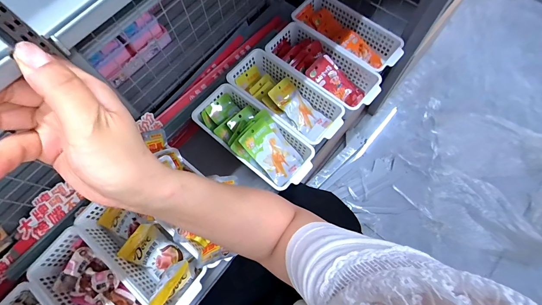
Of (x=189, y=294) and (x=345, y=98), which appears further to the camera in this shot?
(x=345, y=98)

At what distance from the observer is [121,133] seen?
0.183 m

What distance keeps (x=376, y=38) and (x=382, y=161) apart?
0.433 m

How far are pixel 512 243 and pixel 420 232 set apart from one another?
10.64 inches

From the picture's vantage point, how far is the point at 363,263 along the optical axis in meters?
0.243

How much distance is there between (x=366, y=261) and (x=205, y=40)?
0.717m

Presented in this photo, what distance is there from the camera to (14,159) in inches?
6.63

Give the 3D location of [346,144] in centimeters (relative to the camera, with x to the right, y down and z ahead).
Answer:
(27.0, -3.0, 99.9)

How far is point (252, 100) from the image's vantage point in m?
0.690

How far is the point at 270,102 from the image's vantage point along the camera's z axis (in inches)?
28.08

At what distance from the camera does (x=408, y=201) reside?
3.160 ft

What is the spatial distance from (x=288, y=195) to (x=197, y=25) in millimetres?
489

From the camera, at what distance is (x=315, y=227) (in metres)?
0.324

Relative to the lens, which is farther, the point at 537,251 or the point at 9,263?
the point at 537,251

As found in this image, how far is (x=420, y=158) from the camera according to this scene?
3.281 feet

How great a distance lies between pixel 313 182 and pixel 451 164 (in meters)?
0.508

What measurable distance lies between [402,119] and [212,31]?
0.751 meters

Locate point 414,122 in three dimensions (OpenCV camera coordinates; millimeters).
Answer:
(543, -112, 1060)

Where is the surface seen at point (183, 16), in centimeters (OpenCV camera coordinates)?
(-21.0, -32.5, 66.9)

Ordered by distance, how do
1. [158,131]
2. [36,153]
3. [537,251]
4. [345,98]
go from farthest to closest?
[537,251], [345,98], [158,131], [36,153]

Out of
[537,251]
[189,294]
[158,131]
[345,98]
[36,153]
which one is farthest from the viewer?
[537,251]

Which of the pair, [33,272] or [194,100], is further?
[194,100]

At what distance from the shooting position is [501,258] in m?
0.901
